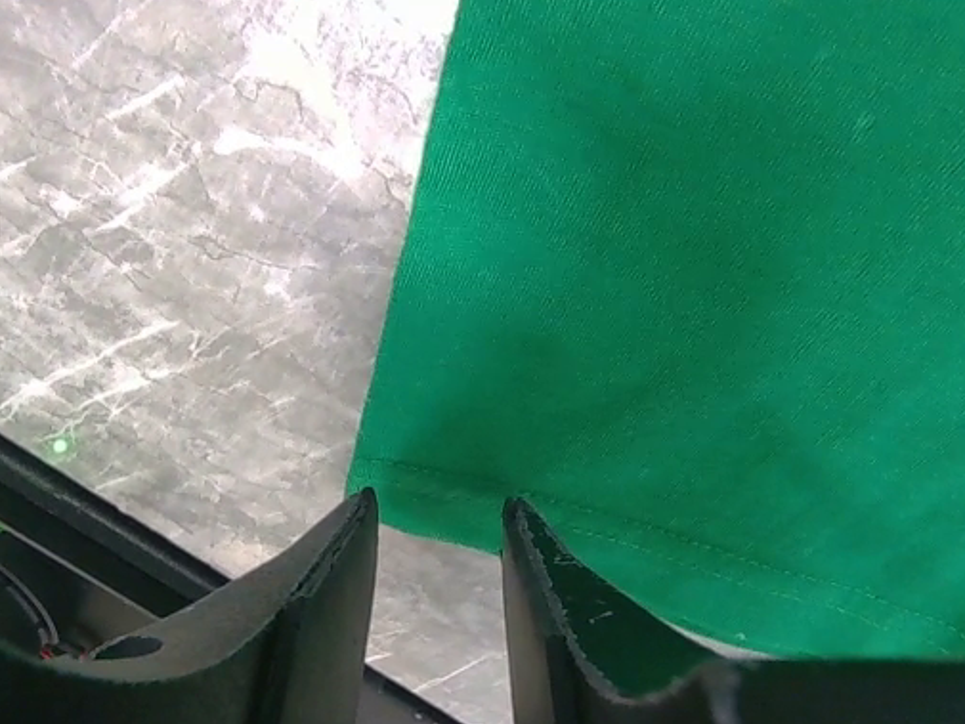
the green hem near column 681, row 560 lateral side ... right
